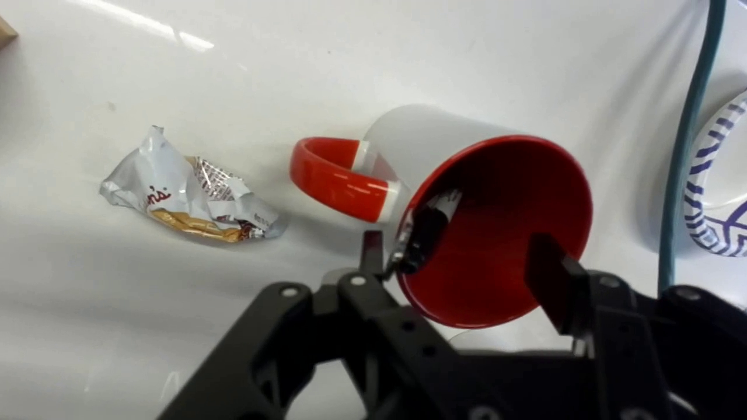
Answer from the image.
[request] Which way does the red-lined mug slide in the picture if it's pulled toward the wrapper, right or left?
[reply] left
[request] Trimming the picture from its right side, which would disappear sooner: the red-lined mug or the wrapper?
[reply] the red-lined mug
